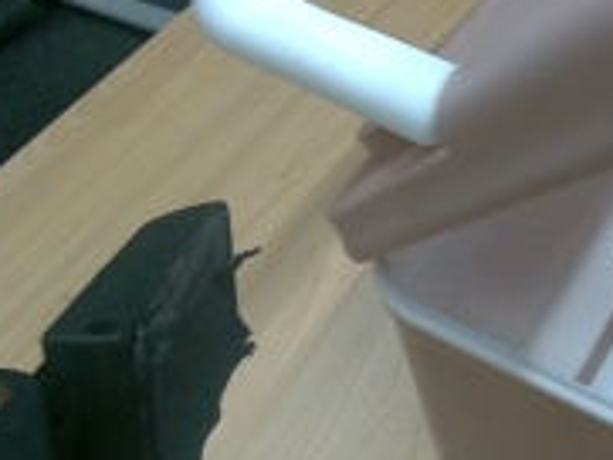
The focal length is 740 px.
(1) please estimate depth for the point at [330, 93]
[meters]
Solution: 0.160 m
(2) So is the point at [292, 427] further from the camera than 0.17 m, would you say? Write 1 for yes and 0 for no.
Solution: 1
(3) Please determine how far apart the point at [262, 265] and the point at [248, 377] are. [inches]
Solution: 2.7 in
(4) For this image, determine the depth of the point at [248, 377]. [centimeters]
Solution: 36.2 cm
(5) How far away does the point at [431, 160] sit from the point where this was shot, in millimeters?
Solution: 155 mm
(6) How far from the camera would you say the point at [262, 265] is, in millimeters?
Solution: 406 mm
